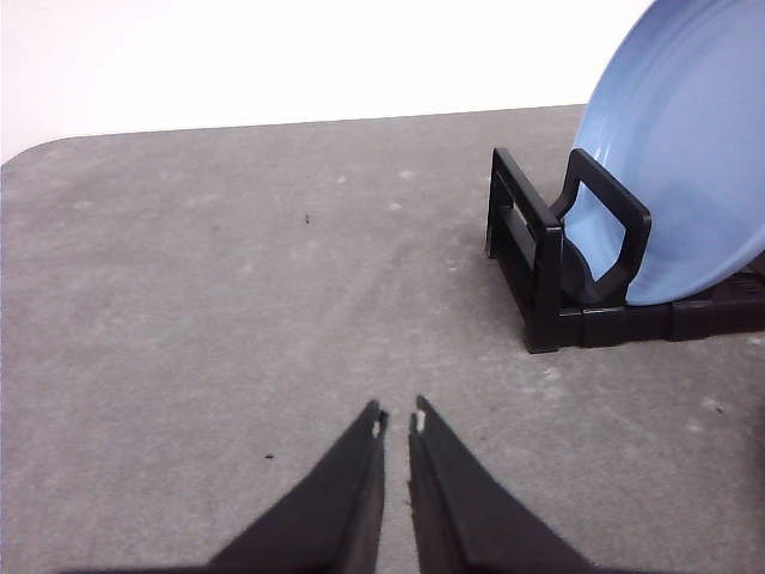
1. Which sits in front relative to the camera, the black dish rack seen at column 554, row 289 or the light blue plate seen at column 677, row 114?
black dish rack
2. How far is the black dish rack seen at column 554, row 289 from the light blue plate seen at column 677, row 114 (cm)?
15.3
